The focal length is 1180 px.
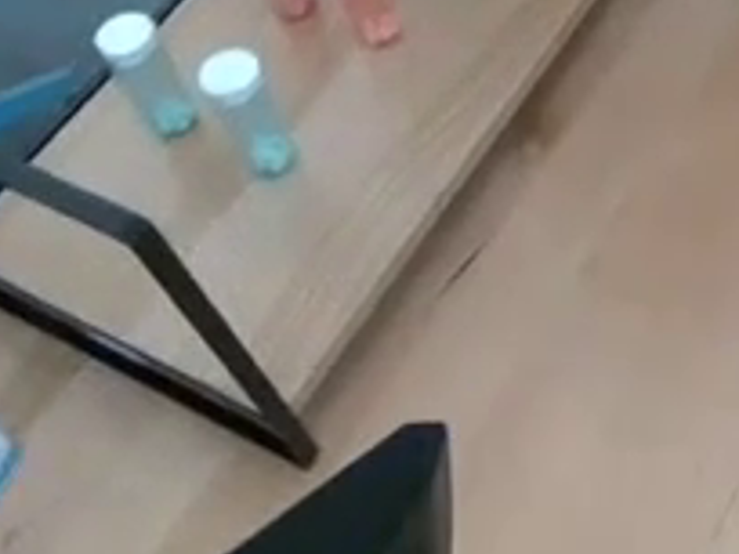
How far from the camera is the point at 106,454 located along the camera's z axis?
21.96 inches

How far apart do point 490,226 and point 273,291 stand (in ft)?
0.37

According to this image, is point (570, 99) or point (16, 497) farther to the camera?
point (570, 99)

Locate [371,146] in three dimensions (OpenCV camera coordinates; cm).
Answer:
(0.3, -6.1, 55.8)

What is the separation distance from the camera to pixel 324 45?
60.2 centimetres

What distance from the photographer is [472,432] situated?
0.51 metres

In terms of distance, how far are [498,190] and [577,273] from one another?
6.6 centimetres

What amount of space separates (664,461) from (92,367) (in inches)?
10.89

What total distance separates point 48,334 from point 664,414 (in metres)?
0.30

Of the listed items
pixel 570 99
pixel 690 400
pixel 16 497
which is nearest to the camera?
pixel 690 400

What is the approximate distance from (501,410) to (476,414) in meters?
0.01

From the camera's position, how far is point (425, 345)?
21.40 inches

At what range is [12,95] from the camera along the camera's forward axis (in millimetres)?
1824

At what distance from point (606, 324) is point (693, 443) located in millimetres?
71

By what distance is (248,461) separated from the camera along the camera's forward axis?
21.08 inches

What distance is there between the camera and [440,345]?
21.31 inches

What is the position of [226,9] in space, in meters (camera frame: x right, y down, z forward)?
(-0.072, -0.141, 0.636)

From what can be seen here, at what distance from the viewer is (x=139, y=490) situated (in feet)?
1.78

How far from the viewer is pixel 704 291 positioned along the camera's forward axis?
1.704 feet

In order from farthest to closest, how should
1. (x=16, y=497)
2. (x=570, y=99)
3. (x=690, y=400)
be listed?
(x=570, y=99), (x=16, y=497), (x=690, y=400)

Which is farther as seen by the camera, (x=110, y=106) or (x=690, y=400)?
(x=110, y=106)

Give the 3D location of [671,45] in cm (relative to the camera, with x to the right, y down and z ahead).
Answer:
(16.1, -12.3, 60.4)
